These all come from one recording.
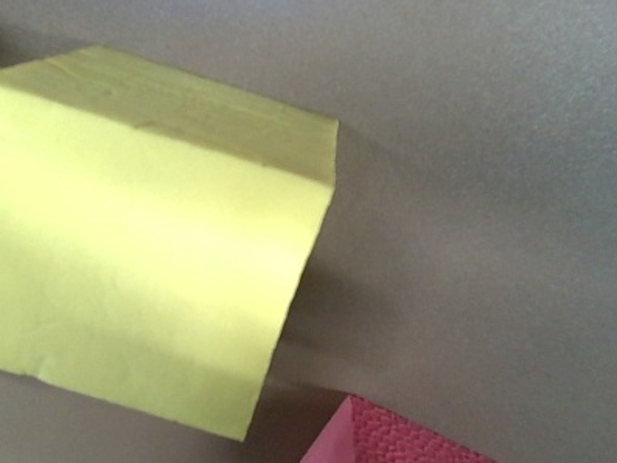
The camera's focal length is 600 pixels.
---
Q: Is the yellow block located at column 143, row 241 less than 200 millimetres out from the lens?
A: yes
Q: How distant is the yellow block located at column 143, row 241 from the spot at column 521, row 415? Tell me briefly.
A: 141 millimetres or so.
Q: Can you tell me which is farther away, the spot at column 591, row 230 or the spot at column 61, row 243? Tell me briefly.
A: The spot at column 591, row 230, by depth.
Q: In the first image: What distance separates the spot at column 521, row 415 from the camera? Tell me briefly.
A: Around 192 millimetres.
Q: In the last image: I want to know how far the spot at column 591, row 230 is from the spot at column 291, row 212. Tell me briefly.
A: Close to 102 millimetres.
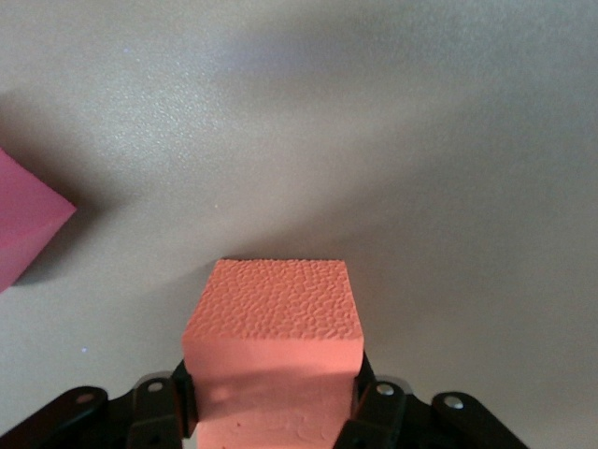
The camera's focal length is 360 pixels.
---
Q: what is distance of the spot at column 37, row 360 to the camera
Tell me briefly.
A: Roughly 193 millimetres from the viewpoint.
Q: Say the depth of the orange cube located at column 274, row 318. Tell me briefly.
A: Roughly 126 millimetres.
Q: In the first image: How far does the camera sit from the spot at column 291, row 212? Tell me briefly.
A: Looks like 106 millimetres.
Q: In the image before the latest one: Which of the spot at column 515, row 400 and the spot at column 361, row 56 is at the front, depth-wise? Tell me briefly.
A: That's the spot at column 361, row 56.
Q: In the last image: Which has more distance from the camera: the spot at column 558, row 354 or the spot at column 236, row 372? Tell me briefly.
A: Looks like the spot at column 558, row 354.
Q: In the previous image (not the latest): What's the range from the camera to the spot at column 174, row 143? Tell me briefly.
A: The camera is 103 millimetres from the spot at column 174, row 143.
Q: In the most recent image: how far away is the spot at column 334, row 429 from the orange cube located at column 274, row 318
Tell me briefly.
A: Looks like 46 millimetres.
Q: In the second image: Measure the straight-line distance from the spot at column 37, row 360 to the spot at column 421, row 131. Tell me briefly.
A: About 226 millimetres apart.
